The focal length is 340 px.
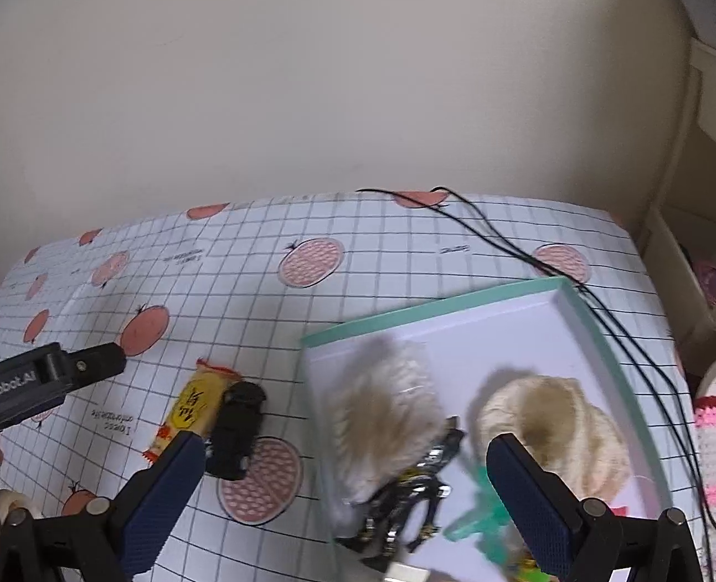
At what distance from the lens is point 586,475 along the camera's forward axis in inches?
5.65

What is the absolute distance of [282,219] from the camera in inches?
15.97

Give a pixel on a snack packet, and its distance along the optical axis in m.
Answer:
(190,413), 0.222 m

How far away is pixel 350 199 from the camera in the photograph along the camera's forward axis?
41.2 centimetres

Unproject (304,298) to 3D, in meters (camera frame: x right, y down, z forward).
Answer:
(-0.050, 0.007, 0.317)

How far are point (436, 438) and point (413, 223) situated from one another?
248mm

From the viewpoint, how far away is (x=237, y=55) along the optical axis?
32.6cm

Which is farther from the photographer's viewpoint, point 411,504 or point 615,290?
point 615,290

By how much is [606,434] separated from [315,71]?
17.59 inches

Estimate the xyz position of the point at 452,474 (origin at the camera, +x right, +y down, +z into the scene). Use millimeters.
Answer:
(65, 120, 196)

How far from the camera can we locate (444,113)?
36.5 centimetres

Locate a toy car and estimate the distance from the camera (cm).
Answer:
(236, 428), 21.3 cm

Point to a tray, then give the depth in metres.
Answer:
(567, 336), 0.254 metres

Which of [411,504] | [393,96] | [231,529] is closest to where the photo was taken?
[411,504]

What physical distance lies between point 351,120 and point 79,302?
1.500 feet

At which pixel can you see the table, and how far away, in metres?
(392, 232), 0.365 metres

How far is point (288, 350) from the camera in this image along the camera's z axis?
282 millimetres

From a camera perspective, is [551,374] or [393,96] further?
[393,96]

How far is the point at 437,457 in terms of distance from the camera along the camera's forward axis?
0.589 feet

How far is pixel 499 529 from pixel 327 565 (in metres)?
0.115

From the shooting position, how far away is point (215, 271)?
363 millimetres
